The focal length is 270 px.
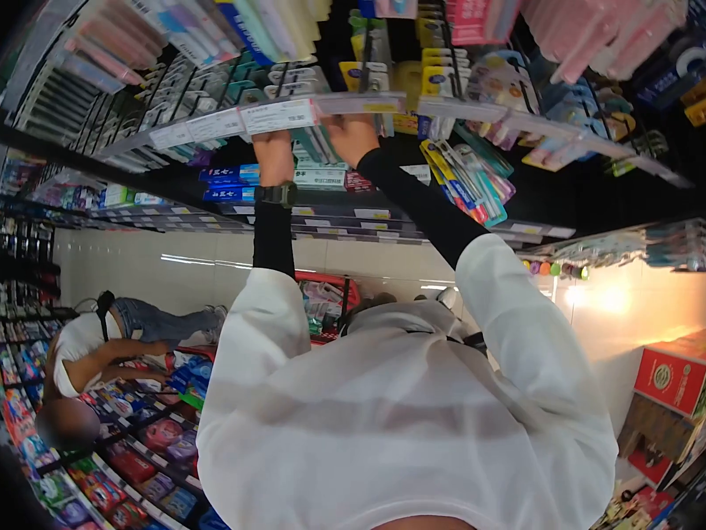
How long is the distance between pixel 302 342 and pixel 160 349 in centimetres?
98.1

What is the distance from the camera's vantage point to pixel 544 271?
1.195 metres

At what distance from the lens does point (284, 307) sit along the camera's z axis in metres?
0.395

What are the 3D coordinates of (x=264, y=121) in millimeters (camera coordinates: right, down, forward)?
(-113, -177, 293)

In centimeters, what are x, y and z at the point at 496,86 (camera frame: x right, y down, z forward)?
(21.9, -27.7, 31.0)

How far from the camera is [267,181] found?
1.231 feet

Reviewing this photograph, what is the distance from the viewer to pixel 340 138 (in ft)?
1.134

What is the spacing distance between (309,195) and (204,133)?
451 mm

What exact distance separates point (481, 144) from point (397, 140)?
0.258 m

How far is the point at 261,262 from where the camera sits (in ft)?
1.357

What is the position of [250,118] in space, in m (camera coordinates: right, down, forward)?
(-0.133, -0.182, 0.290)

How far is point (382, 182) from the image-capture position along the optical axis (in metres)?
0.762

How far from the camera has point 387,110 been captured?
28.3 centimetres

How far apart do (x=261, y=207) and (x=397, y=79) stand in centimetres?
39.9

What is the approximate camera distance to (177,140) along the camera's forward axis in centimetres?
32.9

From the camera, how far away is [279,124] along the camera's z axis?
11.64 inches

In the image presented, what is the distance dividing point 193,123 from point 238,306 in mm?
288
